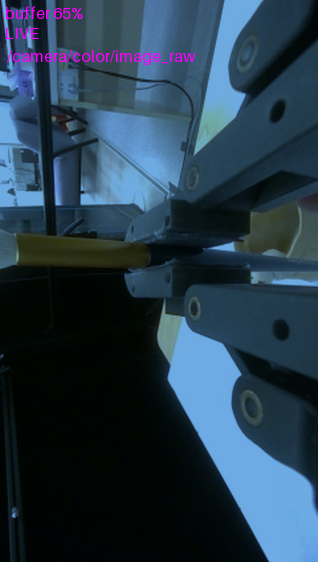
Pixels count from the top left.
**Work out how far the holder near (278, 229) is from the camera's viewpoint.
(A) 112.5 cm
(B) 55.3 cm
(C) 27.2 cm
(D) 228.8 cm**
(C)

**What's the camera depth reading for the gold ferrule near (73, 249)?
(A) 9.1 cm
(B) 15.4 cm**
(A)

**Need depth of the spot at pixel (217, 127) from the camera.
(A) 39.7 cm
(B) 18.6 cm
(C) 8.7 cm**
(A)

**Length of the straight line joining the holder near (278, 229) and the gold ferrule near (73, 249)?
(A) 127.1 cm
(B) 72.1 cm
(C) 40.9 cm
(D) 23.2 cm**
(D)

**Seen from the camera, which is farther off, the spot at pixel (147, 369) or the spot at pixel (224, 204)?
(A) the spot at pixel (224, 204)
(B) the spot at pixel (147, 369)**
(B)

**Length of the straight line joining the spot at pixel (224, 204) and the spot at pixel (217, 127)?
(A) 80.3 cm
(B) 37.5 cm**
(B)

